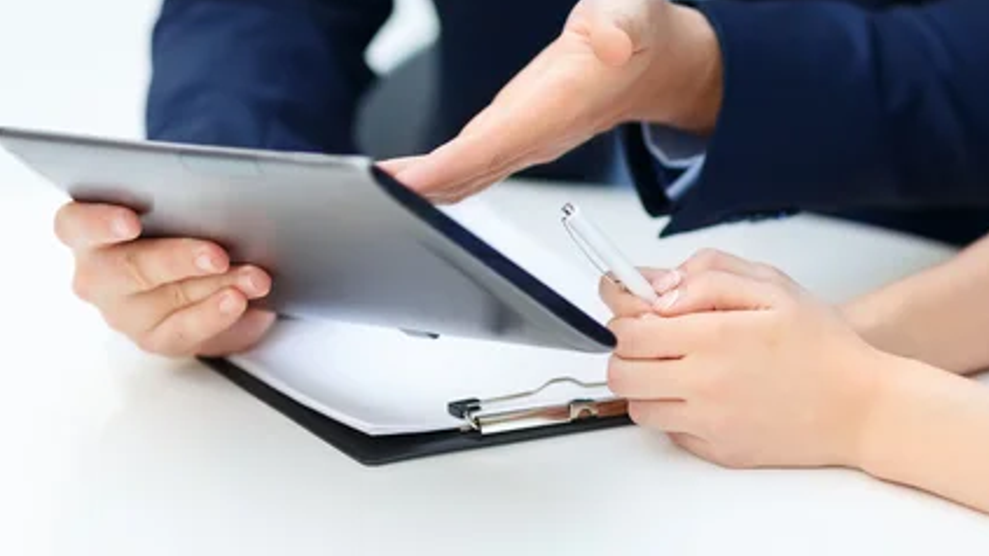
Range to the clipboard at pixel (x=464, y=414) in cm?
Approximately 114.6 cm.
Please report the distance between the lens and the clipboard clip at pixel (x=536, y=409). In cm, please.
Estimated at 115.2 cm.
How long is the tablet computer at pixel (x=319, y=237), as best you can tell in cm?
It comes to about 24.9 cm.
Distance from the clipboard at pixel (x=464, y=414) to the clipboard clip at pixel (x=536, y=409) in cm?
Straight line: 3.0 cm.
